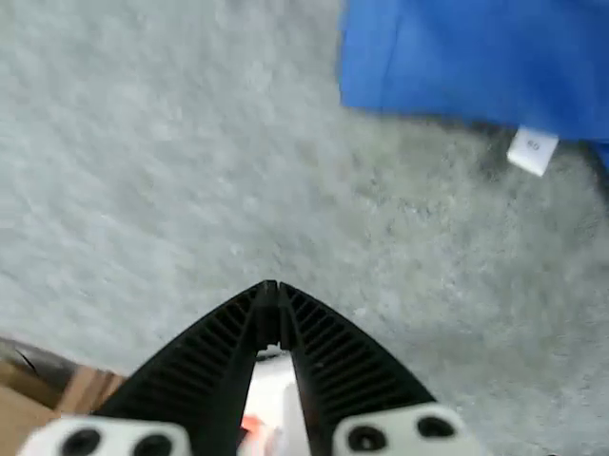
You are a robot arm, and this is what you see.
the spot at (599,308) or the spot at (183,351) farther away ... the spot at (599,308)
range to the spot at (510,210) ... 20 centimetres
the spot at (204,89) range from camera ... 17 centimetres
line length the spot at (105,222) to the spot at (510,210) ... 19 centimetres
